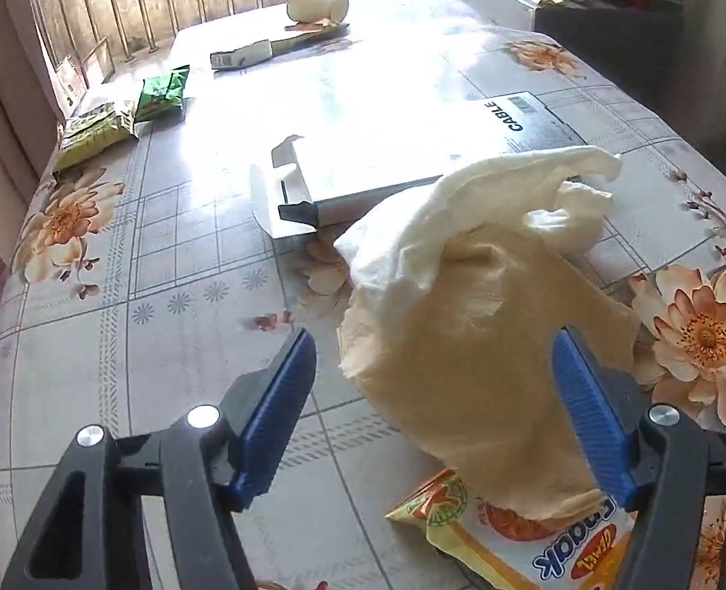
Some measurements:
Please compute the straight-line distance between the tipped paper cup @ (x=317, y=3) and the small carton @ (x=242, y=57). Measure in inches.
about 8.4 in
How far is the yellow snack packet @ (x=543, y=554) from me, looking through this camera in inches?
about 4.8 in
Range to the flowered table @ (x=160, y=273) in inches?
about 9.5 in
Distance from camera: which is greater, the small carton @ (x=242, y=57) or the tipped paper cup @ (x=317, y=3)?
the tipped paper cup
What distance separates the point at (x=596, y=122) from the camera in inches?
about 11.4 in
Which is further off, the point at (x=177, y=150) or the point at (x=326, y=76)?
the point at (x=326, y=76)
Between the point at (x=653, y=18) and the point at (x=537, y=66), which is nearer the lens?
the point at (x=537, y=66)
